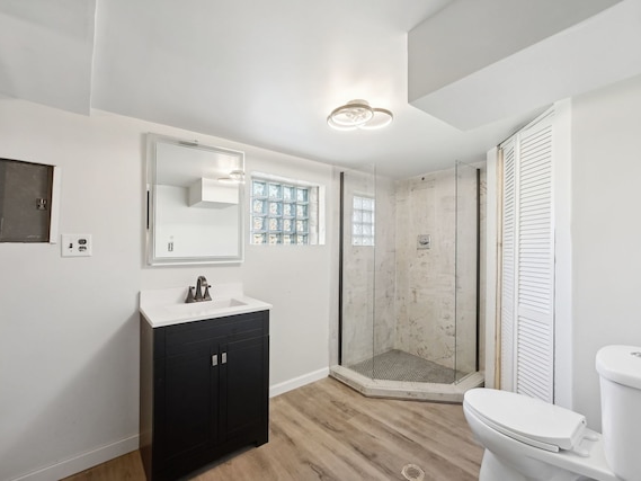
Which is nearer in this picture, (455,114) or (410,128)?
(455,114)

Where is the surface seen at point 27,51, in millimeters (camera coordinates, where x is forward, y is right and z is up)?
(1208, -1120, 727)

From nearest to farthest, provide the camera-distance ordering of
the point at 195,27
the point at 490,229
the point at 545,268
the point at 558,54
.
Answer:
the point at 558,54, the point at 195,27, the point at 545,268, the point at 490,229

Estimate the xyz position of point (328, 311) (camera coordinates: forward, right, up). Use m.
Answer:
(3.04, 0.09, -0.73)

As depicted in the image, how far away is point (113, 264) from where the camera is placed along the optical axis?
1.94 m

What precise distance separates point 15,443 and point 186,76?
2.11 meters

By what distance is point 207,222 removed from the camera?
2.31 m

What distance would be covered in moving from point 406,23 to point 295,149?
60.4 inches

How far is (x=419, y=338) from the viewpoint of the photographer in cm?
336

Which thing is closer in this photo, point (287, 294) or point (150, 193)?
point (150, 193)

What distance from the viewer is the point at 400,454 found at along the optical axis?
1.84 m

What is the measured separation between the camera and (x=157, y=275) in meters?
2.10

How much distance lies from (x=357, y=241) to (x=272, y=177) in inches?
41.0

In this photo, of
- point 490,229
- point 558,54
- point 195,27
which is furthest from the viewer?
point 490,229

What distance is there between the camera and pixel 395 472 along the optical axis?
5.56 feet

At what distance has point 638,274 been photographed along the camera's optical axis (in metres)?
1.30

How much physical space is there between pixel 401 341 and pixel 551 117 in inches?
108

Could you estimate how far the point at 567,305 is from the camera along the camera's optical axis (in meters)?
1.56

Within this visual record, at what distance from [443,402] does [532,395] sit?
0.75m

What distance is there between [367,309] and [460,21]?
2.51 meters

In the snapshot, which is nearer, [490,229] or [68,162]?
[68,162]

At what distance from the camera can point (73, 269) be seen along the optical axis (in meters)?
1.82

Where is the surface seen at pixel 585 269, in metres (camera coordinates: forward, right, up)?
(1.48, 1.38, -0.15)
